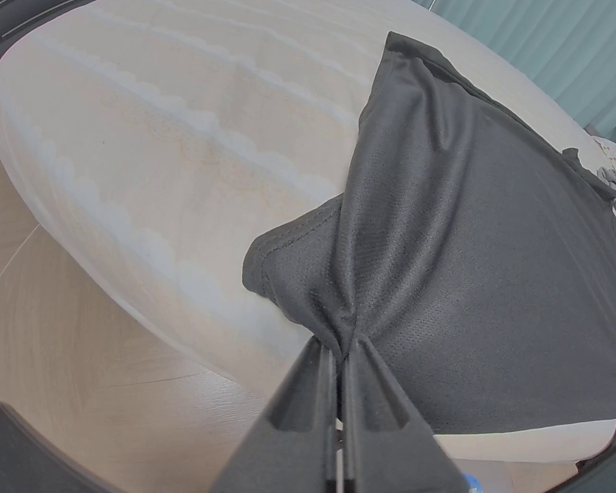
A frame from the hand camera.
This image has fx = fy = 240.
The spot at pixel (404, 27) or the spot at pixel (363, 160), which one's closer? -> the spot at pixel (363, 160)
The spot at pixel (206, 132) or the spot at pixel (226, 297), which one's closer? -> the spot at pixel (226, 297)
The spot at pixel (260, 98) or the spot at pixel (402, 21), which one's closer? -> the spot at pixel (260, 98)
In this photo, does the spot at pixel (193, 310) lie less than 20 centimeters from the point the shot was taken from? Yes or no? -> yes
